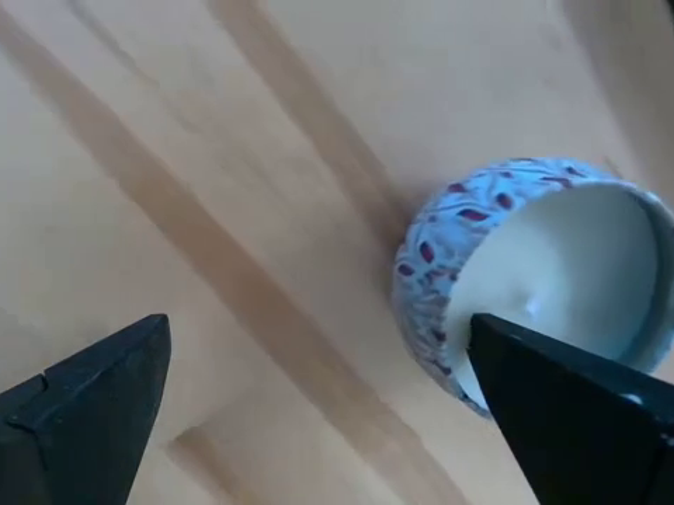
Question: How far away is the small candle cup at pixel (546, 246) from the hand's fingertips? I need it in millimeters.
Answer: 58 millimeters.

